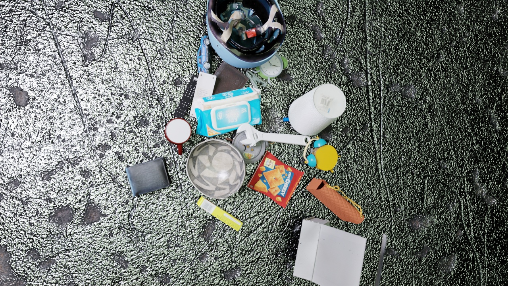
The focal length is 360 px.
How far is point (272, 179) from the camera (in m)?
1.128
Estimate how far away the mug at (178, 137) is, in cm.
105.2
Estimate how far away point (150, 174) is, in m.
1.045
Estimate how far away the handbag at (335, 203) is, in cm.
116.2
